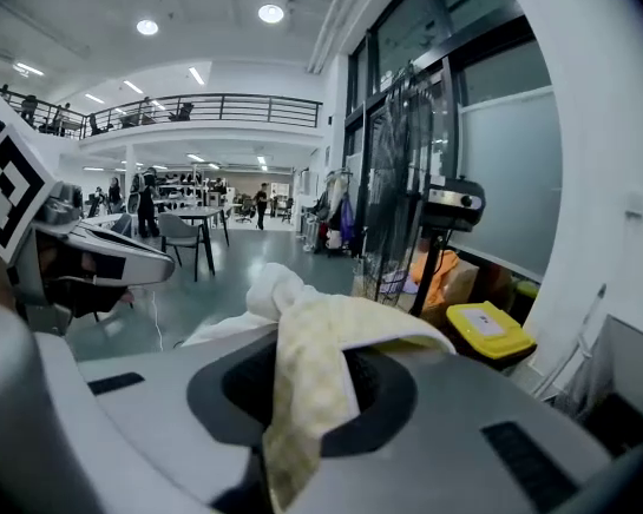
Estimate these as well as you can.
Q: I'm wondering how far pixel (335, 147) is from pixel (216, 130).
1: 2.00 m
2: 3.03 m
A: 2: 3.03 m
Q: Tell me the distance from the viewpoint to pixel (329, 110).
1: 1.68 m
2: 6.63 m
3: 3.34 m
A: 3: 3.34 m
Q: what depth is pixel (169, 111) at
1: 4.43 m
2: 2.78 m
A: 2: 2.78 m
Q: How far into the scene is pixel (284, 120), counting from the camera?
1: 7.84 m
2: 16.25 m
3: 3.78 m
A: 3: 3.78 m
